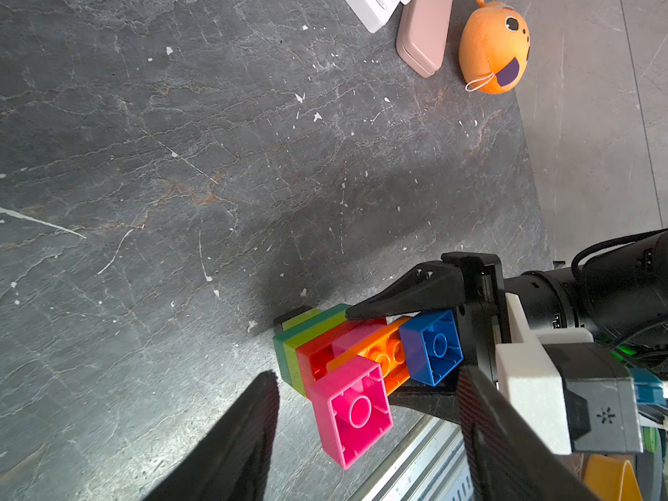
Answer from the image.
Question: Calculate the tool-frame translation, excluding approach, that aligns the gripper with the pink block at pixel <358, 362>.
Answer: Left: 0.6 cm; down: 4.3 cm.

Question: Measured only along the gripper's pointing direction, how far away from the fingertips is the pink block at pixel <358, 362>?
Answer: Approximately 4.5 cm.

